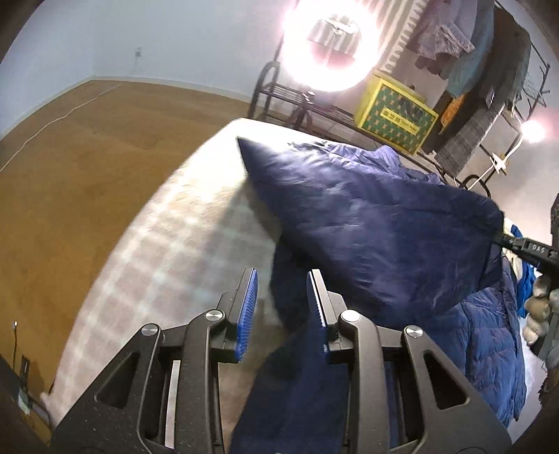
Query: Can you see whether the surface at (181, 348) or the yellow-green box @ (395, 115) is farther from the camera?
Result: The yellow-green box @ (395, 115).
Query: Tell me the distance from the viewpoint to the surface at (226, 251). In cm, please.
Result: 23.1 centimetres.
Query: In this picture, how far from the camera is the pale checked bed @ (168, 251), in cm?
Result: 21.2 centimetres.
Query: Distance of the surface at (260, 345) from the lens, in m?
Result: 0.171 metres.
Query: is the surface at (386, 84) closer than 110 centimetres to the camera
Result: Yes.
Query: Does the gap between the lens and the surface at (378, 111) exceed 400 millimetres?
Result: Yes.
